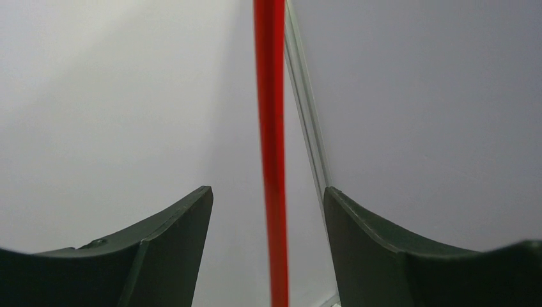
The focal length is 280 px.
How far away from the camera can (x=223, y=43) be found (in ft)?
1.709

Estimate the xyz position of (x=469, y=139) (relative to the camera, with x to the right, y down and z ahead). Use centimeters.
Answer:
(28.9, -2.4, 39.9)

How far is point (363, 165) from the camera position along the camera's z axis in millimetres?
588

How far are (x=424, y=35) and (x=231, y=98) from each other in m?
0.339

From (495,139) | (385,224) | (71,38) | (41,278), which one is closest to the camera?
(41,278)

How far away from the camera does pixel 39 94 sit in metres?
0.389

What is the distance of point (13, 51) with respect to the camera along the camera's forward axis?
14.75 inches

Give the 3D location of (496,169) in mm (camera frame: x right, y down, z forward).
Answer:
(313, 19, 379)

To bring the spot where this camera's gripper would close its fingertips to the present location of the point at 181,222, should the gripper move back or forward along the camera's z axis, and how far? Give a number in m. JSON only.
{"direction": "back", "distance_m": 0.052}

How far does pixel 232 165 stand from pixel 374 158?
0.941ft

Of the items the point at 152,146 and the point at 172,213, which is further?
the point at 152,146

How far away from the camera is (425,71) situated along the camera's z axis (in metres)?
0.427

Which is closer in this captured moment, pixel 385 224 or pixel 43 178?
pixel 385 224

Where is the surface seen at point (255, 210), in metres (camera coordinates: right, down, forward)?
(-0.033, 0.109, 0.558)

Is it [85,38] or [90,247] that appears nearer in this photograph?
[90,247]

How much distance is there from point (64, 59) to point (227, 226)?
1.239 feet

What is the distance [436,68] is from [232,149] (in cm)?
36.8

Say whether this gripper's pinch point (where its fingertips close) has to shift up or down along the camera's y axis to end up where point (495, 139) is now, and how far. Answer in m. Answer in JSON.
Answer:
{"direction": "up", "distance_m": 0.042}

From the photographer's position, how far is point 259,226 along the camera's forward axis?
562 millimetres

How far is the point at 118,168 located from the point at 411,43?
1.674 feet

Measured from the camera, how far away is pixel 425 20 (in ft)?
1.330

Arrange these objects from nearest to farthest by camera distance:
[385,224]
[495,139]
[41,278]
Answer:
[41,278] → [385,224] → [495,139]

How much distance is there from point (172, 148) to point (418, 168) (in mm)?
432

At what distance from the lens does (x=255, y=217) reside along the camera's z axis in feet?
1.828

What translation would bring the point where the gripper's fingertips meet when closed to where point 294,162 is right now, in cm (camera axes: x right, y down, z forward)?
(5.0, -0.6, 45.5)

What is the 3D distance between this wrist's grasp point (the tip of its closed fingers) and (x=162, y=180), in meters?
0.374

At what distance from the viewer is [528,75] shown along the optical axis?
32.7 centimetres
